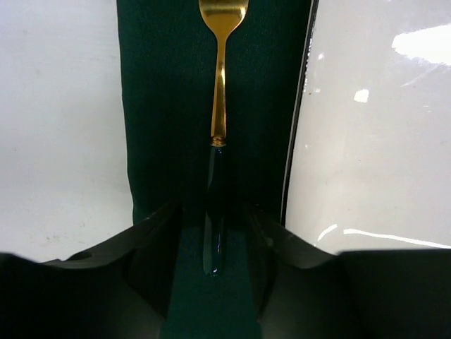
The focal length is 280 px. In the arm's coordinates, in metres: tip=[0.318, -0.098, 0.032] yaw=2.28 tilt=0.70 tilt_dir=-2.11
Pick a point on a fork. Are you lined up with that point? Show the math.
Fork: pixel (219, 85)
Going straight down, the gripper lands at: (218, 201)
Offset right in the picture ~ 0.001 m
Offset up in the picture ~ 0.061 m
Picture right, in the arm's axes = (cos(yaw), sin(yaw)) = (cos(2.28), sin(2.28)) = (-0.651, 0.759)
Picture up, in the arm's axes = (-sin(yaw), cos(yaw)) = (-0.759, -0.651)
Move = offset right * picture right + offset up * picture up = 0.001 * (-0.651, 0.759) + 0.061 * (-0.759, -0.651) = (-0.047, -0.039) m
New position = tip + move = (0.318, -0.098) + (-0.047, -0.039) = (0.271, -0.137) m
Distance to move = sqrt((-0.047)**2 + (-0.039)**2) = 0.061 m
Lined up (within 0.02 m)? 0.061 >= 0.02, so no
